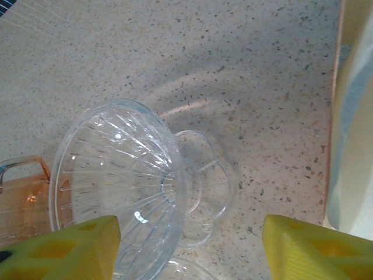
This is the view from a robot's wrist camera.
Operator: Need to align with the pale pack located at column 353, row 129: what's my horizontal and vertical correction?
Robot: right 0.101 m; up 0.018 m
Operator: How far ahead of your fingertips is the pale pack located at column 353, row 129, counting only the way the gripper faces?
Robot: approx. 0.061 m
